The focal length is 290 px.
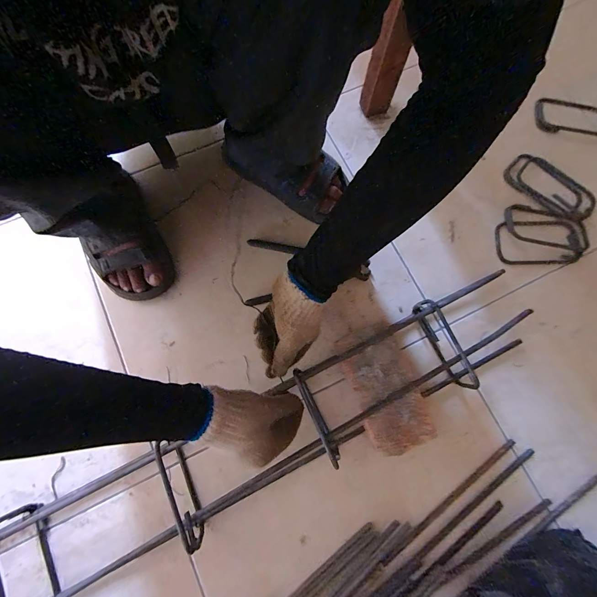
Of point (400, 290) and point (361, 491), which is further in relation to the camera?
point (400, 290)

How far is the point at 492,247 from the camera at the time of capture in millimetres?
529

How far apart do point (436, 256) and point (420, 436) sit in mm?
303

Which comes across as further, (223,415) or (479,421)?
(479,421)

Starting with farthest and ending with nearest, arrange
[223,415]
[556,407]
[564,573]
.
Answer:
1. [556,407]
2. [564,573]
3. [223,415]

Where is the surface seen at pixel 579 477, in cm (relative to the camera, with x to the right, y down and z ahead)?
(42.5, 27.1, 44.6)

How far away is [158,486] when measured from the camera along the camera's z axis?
43.4 centimetres

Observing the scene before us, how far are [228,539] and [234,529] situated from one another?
14 mm

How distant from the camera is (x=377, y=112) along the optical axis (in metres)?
0.578

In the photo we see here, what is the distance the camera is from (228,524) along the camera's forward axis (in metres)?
0.424

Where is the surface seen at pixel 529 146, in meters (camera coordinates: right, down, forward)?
(0.557, -0.368, 0.711)

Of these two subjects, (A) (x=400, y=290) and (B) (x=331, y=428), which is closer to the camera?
(B) (x=331, y=428)

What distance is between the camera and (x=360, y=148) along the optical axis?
563mm

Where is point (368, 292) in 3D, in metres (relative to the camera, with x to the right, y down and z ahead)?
(0.120, -0.011, 0.505)

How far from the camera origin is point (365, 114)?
58.5cm

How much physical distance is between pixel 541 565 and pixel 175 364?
23.35 inches

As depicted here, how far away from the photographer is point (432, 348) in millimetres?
495

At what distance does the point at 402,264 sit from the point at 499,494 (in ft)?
1.263

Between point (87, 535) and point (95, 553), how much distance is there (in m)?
0.026

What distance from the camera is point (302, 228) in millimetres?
526

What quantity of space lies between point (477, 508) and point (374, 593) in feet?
0.625

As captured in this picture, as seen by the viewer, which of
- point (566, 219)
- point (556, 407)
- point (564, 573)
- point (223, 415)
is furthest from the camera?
point (566, 219)

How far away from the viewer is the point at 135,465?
0.447 meters
